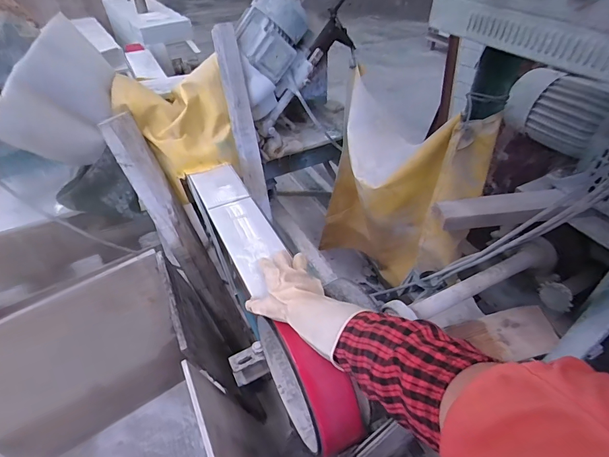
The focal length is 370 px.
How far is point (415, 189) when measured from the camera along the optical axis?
0.951 meters

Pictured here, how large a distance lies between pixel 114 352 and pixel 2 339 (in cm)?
26.0

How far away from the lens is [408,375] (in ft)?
1.106

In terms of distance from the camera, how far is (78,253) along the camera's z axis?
1581mm

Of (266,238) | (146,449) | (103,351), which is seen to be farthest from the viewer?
(146,449)

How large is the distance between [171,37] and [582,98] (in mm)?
2078

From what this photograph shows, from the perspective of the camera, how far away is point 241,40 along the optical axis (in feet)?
3.104

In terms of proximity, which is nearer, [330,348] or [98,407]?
[330,348]

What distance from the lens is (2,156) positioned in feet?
3.243

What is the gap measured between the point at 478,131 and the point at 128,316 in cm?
98.1

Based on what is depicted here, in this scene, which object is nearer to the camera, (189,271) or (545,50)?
(545,50)

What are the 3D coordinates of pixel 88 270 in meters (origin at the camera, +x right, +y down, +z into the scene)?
(-0.944, 0.183, 1.605)

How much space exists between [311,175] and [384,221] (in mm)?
937

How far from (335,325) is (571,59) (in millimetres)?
404

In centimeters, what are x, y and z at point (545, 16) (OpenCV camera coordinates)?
(27.0, -23.7, 41.3)

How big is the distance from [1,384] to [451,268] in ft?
3.730

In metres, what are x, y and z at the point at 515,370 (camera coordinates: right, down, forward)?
(0.137, 0.092, 0.239)

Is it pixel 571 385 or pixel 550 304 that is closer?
pixel 571 385

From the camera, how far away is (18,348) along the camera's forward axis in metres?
0.879

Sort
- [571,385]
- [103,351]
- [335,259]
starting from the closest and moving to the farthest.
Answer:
1. [571,385]
2. [103,351]
3. [335,259]

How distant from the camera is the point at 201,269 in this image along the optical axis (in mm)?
1042

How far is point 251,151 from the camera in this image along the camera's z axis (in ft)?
3.242

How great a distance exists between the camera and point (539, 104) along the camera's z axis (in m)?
0.870
